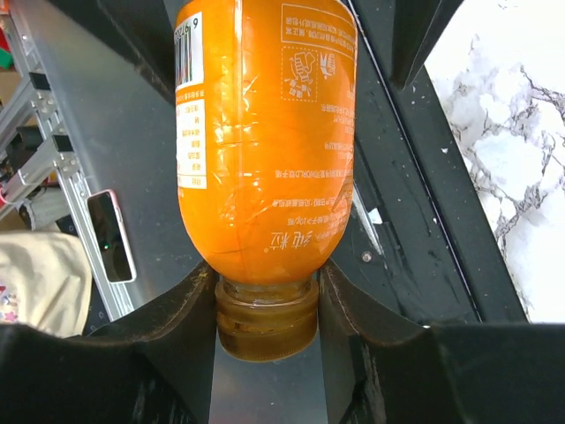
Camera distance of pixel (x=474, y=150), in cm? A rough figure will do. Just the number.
29
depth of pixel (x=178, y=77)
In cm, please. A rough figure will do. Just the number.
11
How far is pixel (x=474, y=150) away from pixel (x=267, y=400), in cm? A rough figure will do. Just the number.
40
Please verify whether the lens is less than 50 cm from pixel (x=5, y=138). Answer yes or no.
no
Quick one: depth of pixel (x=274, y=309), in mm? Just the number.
115
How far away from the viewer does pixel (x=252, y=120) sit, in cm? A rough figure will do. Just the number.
10
